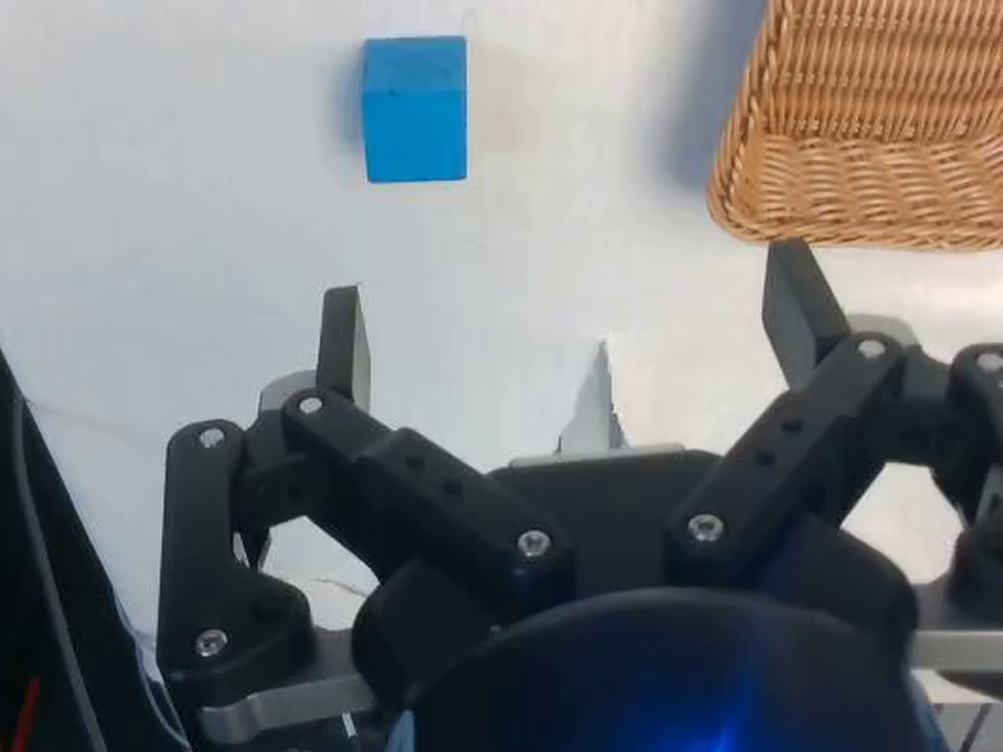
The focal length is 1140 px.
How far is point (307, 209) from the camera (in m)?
0.632
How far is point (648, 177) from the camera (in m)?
0.611
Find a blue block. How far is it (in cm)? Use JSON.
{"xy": [416, 108], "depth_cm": 52.8}
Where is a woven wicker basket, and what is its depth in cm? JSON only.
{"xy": [872, 108], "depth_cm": 56.8}
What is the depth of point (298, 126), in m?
0.595
